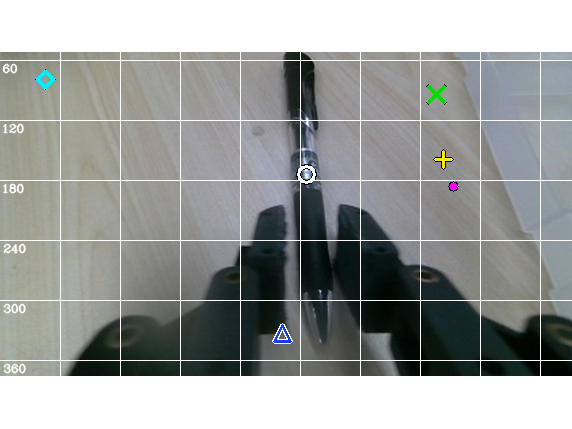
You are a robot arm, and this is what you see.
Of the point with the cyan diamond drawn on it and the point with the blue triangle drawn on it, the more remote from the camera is the point with the cyan diamond drawn on it.
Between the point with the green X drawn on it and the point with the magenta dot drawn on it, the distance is 5.5 centimetres.
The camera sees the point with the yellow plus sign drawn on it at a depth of 13.0 centimetres.
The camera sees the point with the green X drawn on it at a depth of 14.8 centimetres.
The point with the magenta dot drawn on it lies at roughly 12.4 centimetres from the camera.
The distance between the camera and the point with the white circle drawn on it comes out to 10.6 centimetres.
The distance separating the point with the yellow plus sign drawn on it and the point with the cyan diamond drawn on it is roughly 21.5 centimetres.
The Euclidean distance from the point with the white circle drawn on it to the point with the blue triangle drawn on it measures 5.6 centimetres.
